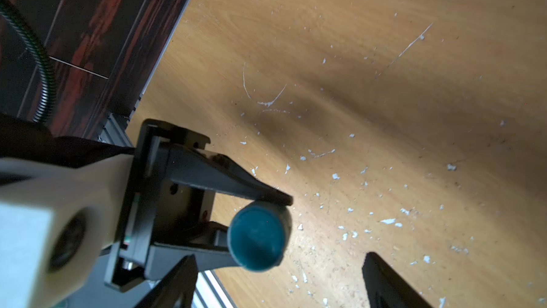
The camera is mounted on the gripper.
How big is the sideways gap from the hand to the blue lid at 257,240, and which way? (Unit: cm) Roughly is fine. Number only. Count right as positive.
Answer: -1
